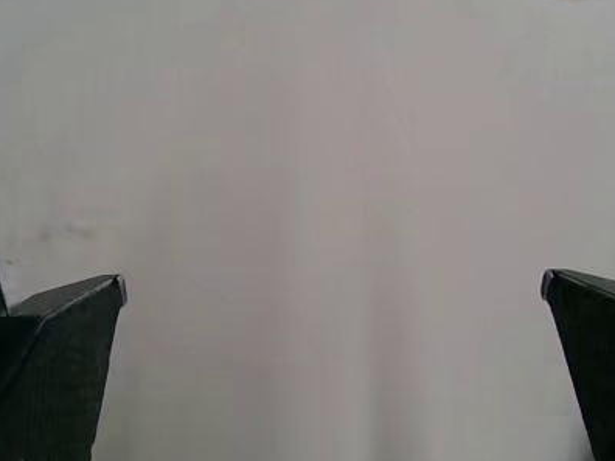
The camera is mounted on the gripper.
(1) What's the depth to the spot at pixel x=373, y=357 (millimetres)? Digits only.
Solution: 191
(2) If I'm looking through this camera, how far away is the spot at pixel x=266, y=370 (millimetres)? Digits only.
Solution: 188
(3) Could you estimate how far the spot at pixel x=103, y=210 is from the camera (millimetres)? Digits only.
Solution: 222
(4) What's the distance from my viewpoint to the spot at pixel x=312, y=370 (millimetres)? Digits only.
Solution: 188
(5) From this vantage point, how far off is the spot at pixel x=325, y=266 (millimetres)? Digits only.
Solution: 210
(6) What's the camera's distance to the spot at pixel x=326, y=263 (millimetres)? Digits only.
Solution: 211
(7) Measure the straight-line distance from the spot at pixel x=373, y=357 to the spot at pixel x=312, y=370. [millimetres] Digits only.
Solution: 19
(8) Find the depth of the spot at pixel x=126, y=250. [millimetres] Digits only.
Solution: 212
